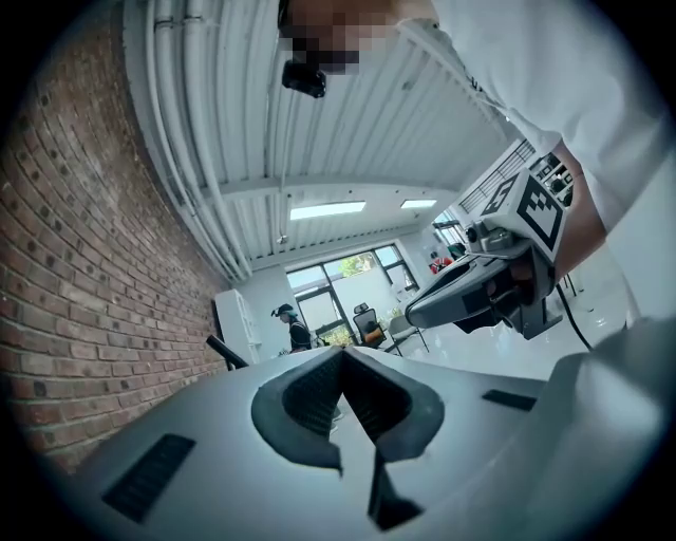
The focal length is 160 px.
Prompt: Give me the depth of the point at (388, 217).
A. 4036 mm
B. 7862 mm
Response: A. 4036 mm

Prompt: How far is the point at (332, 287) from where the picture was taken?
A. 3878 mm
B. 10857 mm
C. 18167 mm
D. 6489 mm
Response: A. 3878 mm

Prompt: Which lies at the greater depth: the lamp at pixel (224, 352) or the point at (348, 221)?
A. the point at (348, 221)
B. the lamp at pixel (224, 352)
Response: A. the point at (348, 221)

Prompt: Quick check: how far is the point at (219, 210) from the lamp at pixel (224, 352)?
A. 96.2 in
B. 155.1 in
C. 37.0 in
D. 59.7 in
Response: D. 59.7 in

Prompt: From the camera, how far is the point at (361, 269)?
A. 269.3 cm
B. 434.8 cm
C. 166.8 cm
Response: B. 434.8 cm

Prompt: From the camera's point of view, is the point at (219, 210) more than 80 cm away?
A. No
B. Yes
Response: B. Yes

